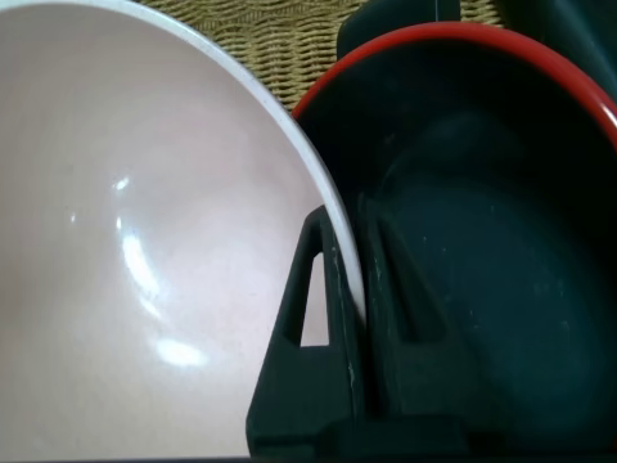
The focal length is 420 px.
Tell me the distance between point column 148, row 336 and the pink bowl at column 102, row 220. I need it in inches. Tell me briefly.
About 1.8 inches, straight-line.
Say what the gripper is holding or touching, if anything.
The gripper's dark fingers are on either side of the rim of the pale pinkish dish.
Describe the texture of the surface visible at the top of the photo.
It has a woven, wicker-like texture in a tan or yellowish colour.
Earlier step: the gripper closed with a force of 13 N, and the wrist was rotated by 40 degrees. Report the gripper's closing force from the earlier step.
The gripper closed with a force of 13 N.
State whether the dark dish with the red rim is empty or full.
Empty
